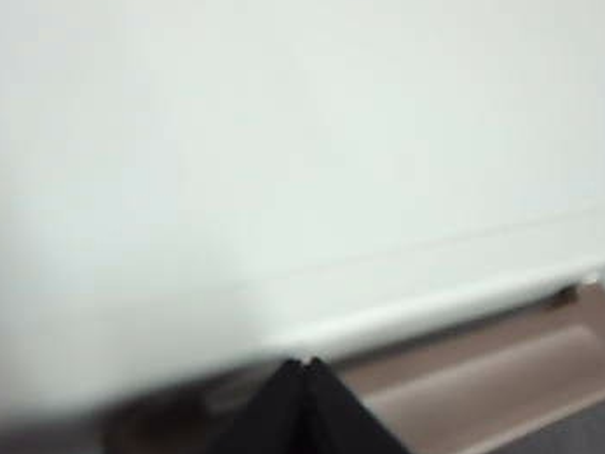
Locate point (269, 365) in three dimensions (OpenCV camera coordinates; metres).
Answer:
(-0.006, 0.024, 0.139)

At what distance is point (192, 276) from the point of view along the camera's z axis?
0.135 metres

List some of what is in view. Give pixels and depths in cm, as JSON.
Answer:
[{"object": "beige handle", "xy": [499, 371], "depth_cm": 17.2}]

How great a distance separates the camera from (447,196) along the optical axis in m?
0.176

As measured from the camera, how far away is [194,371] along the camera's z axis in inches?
5.05

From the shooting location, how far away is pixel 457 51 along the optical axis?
0.208 m

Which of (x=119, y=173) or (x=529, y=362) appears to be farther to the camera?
(x=529, y=362)

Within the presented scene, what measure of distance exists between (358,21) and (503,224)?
0.200ft

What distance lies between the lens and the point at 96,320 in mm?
123

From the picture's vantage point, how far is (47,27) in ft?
0.488

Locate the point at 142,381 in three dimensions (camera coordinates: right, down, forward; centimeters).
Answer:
(-2.5, 2.4, 12.3)

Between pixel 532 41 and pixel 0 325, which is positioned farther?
pixel 532 41

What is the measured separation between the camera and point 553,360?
0.596ft

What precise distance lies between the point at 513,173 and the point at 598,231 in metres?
0.026

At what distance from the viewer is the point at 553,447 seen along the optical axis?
1.436 feet

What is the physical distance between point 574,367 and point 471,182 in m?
0.049

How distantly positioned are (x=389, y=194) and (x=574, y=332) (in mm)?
61

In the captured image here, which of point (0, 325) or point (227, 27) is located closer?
point (0, 325)
